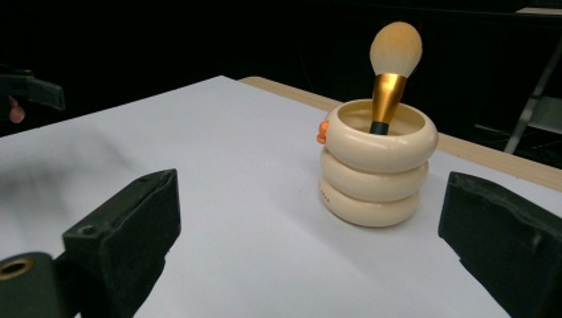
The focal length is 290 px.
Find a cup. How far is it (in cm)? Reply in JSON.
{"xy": [375, 164], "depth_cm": 23.7}
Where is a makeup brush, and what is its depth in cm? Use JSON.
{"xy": [396, 43], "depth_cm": 26.3}
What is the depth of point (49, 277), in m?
0.051
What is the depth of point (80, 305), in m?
0.060
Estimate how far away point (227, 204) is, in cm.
31.6
